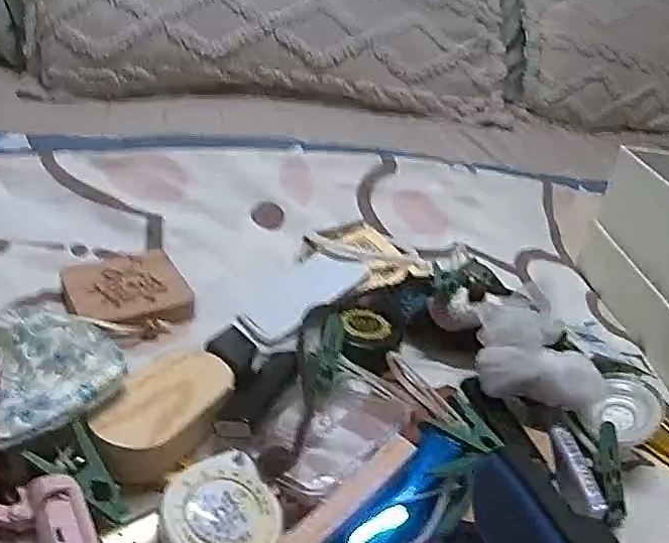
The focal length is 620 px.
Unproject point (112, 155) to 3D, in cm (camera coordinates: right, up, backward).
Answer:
(-17.4, 9.4, -46.5)

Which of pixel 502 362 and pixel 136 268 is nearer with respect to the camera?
pixel 502 362

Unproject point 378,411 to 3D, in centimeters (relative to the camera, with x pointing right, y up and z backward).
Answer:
(2.4, -7.0, -30.7)

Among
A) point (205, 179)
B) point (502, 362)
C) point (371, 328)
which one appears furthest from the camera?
point (205, 179)

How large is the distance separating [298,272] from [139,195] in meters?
0.148

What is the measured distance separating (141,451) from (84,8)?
58.9 cm

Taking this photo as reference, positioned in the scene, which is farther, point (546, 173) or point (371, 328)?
point (546, 173)

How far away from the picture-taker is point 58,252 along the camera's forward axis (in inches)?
15.29

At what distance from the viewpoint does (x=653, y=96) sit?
91.8 centimetres

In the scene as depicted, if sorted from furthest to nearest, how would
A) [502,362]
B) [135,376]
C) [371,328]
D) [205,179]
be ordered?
[205,179]
[371,328]
[502,362]
[135,376]

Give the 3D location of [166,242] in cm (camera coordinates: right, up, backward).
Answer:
(-11.8, 2.1, -42.6)

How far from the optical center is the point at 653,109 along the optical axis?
3.048 ft

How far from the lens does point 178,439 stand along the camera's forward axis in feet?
0.867

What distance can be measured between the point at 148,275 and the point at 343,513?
210mm

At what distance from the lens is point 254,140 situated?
21.59 inches

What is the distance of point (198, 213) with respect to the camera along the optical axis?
1.486 feet

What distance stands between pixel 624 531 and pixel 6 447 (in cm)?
31.0

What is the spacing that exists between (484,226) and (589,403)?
8.84 inches

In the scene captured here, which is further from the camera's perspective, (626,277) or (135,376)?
(626,277)

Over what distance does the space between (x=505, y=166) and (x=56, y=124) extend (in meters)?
0.524

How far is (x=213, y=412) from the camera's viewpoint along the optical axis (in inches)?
11.44

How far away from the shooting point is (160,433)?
10.20 inches

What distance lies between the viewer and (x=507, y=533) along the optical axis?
0.099 metres
